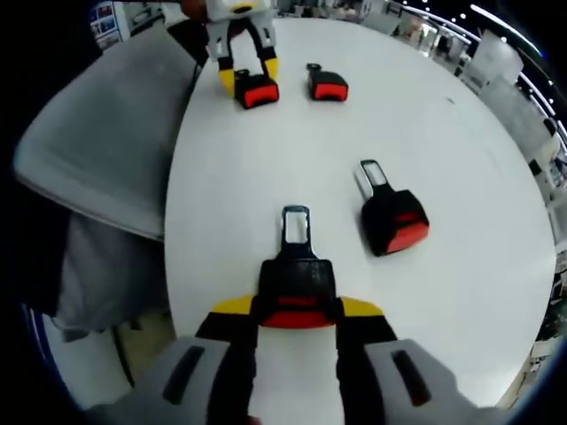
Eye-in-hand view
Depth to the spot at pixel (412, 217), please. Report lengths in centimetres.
Approx. 12 centimetres.
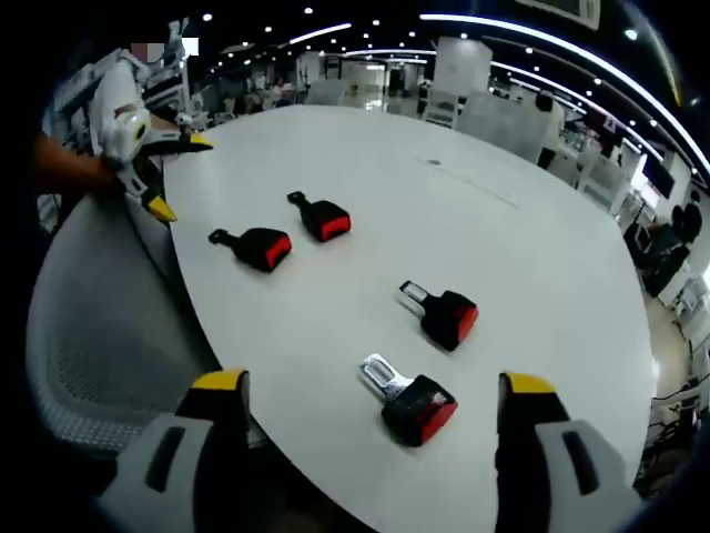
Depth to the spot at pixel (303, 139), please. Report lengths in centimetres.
Approx. 68 centimetres.
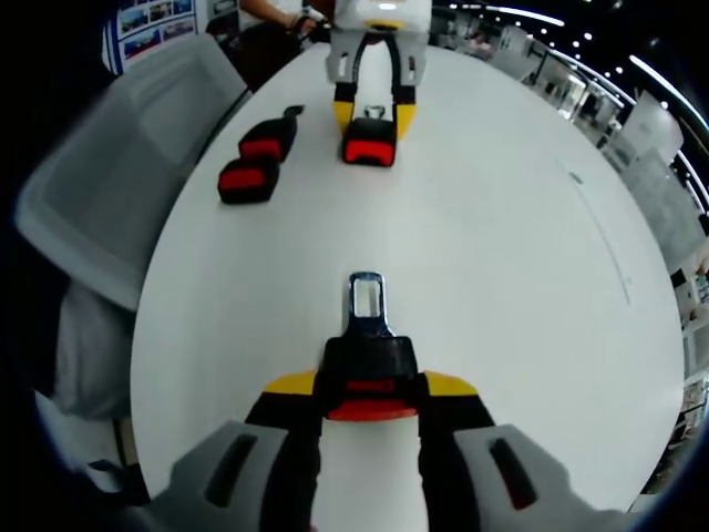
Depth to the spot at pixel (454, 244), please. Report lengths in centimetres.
Approx. 18 centimetres.
